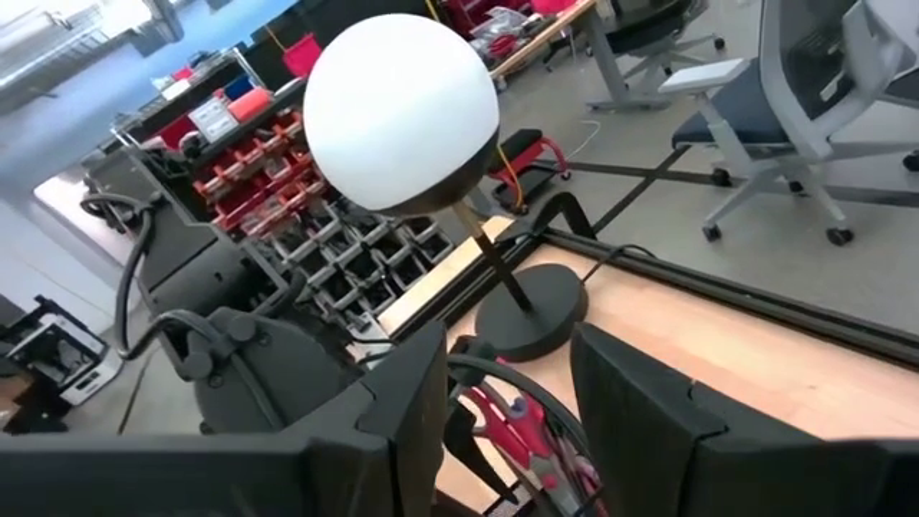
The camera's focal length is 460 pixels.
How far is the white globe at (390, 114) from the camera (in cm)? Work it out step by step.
Actual size ~ 18.5 cm
Opposite edges: (305, 114), (498, 114)
Size in pixels = 498 - 305 = 193 px
Depth = focal length * actual size / size in pixels = 460 * 18.5 / 193 = 44.1 cm
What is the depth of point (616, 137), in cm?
280.6
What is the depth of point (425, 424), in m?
0.077
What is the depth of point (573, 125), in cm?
327.2
